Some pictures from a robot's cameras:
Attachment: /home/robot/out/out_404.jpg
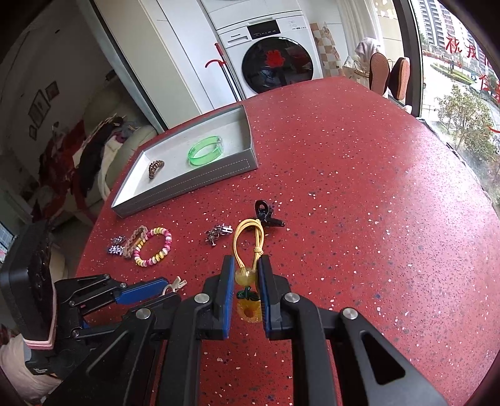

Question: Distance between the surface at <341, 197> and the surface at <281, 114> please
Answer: 25.5 centimeters

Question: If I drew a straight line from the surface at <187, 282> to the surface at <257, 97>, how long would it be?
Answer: 51.6 centimeters

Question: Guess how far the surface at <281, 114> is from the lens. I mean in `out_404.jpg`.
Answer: 36.2 centimeters

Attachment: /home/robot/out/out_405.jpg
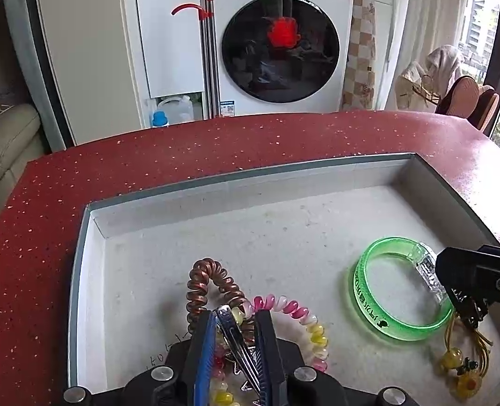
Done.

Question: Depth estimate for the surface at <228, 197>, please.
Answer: 21.5 centimeters

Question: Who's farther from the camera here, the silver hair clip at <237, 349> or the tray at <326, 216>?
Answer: the tray

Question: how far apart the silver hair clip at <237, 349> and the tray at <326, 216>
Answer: 13.4 centimeters

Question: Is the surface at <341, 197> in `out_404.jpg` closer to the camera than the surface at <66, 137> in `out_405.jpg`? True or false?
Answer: true

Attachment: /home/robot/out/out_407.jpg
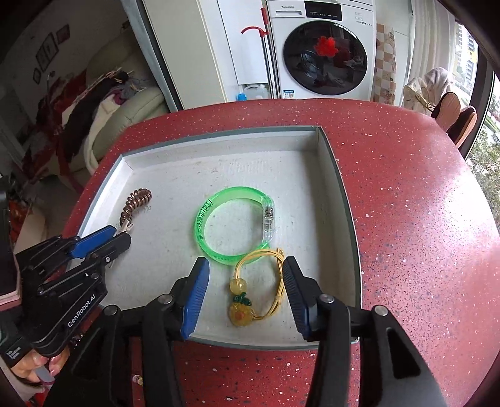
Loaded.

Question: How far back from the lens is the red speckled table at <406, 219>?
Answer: 14.8 centimeters

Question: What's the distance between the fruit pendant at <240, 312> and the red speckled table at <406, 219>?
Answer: 18.5 centimeters

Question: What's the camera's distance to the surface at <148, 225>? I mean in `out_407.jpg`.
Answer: 19.9 centimeters

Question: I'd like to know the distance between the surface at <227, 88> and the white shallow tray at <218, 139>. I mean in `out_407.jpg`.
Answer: 88.5 centimeters

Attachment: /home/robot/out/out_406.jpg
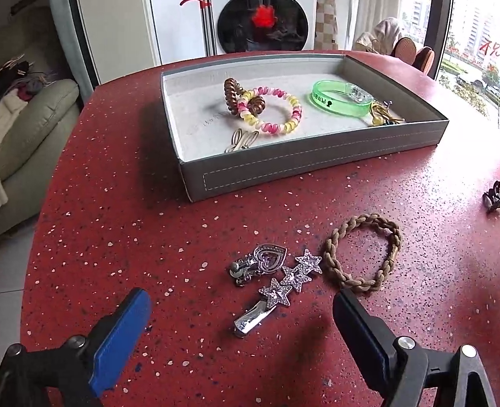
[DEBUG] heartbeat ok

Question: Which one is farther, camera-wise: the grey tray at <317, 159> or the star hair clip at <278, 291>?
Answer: the grey tray

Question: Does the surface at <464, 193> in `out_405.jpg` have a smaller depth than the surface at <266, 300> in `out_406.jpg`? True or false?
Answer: false

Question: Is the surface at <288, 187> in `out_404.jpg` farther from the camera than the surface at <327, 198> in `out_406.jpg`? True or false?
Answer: true

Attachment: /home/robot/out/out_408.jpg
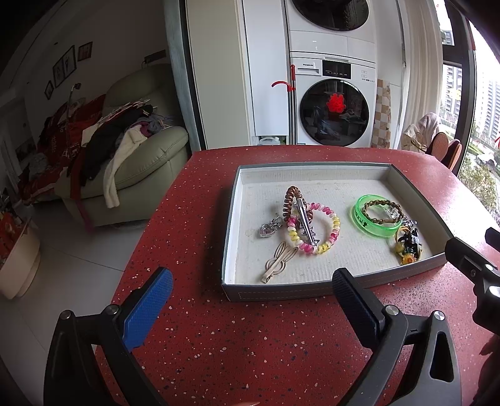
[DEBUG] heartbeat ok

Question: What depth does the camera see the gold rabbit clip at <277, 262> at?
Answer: 19.6 centimeters

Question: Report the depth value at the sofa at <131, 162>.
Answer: 76.0 centimeters

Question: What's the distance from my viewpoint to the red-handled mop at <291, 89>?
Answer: 86.2 centimeters

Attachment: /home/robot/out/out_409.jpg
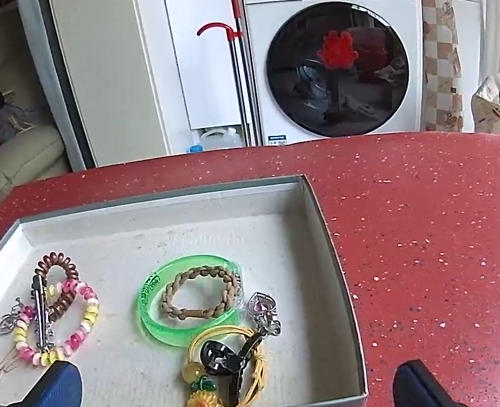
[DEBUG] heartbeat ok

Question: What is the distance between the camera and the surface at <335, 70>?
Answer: 118.8 centimeters

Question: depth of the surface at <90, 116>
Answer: 104.3 centimeters

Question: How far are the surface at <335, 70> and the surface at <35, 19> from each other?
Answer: 97.6 centimeters

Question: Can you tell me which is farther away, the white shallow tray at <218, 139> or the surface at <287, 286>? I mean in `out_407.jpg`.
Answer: the white shallow tray at <218, 139>

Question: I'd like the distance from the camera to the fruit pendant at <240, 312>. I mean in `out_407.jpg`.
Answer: 12.7 centimeters

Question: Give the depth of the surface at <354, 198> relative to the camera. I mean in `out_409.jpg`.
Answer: 34.3 centimeters

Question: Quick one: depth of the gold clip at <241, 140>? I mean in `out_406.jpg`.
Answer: 20.8 centimeters

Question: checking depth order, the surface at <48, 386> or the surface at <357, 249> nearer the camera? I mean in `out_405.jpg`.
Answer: the surface at <48, 386>

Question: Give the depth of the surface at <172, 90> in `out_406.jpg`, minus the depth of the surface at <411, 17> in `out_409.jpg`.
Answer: -77.2 centimeters

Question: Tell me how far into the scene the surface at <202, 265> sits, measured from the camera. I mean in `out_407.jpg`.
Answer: 10.7 centimeters

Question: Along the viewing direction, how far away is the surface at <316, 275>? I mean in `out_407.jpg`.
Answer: 14.1 centimeters

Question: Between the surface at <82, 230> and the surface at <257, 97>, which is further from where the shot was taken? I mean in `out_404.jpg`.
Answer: the surface at <82, 230>

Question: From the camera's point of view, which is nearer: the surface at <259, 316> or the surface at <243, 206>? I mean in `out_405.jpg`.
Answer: the surface at <259, 316>

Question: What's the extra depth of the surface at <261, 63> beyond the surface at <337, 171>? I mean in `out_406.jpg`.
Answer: 11.8 centimeters

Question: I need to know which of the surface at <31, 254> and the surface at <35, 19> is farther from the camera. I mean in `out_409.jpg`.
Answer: the surface at <35, 19>

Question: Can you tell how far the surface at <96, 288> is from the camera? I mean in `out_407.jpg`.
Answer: 9.9 centimeters

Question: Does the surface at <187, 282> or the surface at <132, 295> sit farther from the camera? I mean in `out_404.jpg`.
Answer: the surface at <187, 282>

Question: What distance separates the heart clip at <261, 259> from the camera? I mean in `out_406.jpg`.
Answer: 13.5 centimeters

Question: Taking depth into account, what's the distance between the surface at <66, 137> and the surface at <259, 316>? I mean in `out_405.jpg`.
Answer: 101.9 centimeters

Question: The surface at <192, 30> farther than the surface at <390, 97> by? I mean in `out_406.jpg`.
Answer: 74.5 centimeters

